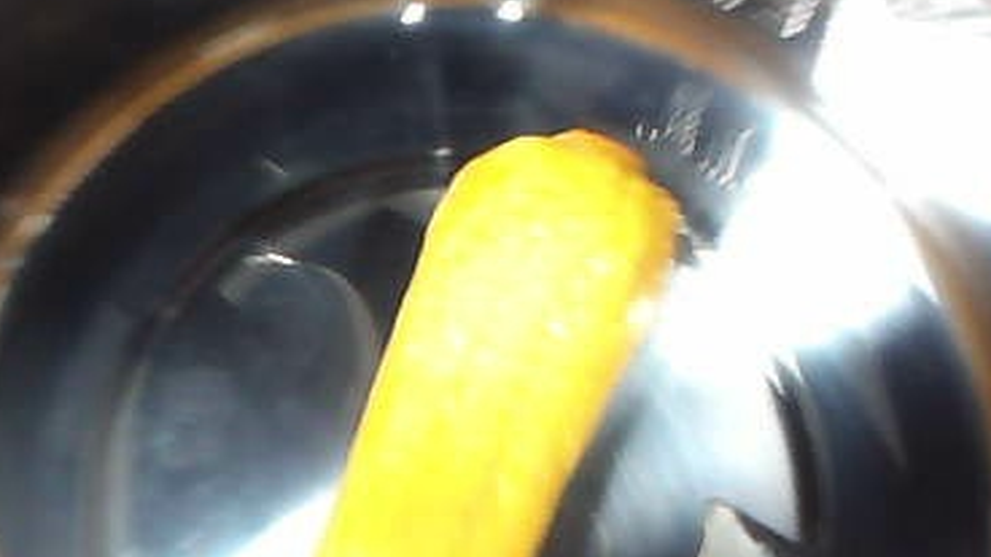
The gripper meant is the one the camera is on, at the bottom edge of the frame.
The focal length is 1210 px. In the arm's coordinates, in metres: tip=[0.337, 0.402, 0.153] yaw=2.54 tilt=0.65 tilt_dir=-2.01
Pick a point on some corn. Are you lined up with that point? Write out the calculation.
Corn: pixel (459, 504)
Spot straight below the gripper: (378, 554)
Error right in the picture ≈ 0.011 m
Error up in the picture ≈ 0.007 m
Picture right, in the arm's axes = (cos(yaw), sin(yaw)) = (cos(2.54), sin(2.54)) = (-0.824, 0.566)
Picture up, in the arm's axes = (-sin(yaw), cos(yaw)) = (-0.566, -0.824)
Move = error right × picture right + error up × picture up = 0.011 × (-0.824, 0.566) + 0.007 × (-0.566, -0.824) = (-0.013, 0.000) m
Target = tip + move = (0.337, 0.402) + (-0.013, 0.000) = (0.324, 0.402) m
Distance to move = √((-0.013)² + 0.000²) = 0.013 m
Lined up (within 0.02 m)? 0.013 < 0.02, so yes
